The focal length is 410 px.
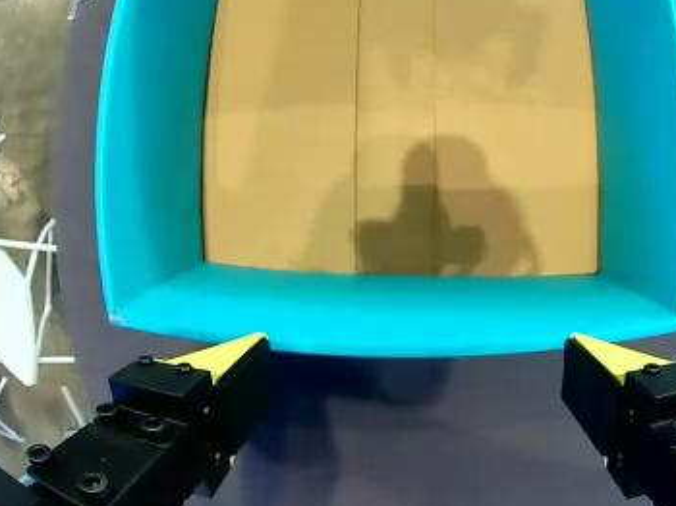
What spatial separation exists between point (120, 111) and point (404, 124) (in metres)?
0.223

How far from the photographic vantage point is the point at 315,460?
1.297 feet

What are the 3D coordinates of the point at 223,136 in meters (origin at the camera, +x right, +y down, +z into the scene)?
(-0.107, -0.101, 0.352)

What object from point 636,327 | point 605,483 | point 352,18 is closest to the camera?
point 636,327

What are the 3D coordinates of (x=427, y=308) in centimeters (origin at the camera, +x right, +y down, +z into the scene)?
(5.7, 3.6, 26.0)

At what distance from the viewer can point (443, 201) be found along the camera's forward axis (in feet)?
1.064

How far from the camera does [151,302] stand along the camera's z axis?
266 millimetres

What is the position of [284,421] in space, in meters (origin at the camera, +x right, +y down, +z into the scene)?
(-0.060, 0.173, 0.393)

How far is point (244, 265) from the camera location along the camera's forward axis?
1.203 ft

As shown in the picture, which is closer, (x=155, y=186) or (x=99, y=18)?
(x=155, y=186)

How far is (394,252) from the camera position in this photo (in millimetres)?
338

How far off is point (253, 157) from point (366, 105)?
108 millimetres

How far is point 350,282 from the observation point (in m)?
0.323

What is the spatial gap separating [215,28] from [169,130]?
4.74 inches

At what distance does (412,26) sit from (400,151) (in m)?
0.111

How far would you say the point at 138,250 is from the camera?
0.274 m

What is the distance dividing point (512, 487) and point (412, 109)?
15.76 inches

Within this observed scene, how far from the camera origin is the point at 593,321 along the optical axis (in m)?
0.204

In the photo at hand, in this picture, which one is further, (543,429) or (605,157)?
(543,429)

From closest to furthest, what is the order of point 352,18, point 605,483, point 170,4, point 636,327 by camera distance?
1. point 636,327
2. point 170,4
3. point 352,18
4. point 605,483

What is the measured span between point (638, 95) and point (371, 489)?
1.459ft

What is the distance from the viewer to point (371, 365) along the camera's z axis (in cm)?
36.4

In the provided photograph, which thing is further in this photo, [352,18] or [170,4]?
[352,18]
